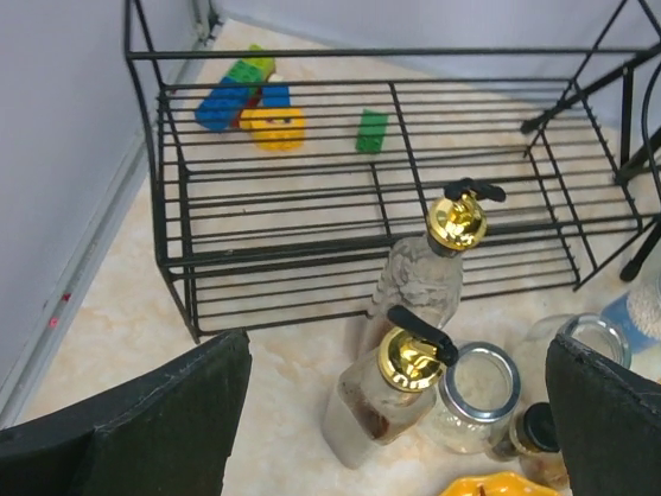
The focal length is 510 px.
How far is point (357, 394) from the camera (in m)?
0.314
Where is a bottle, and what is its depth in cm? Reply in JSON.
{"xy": [379, 398], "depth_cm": 29.7}
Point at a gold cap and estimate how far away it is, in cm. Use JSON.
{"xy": [411, 366], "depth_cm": 25.3}
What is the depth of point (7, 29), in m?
0.393
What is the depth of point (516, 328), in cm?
57.2
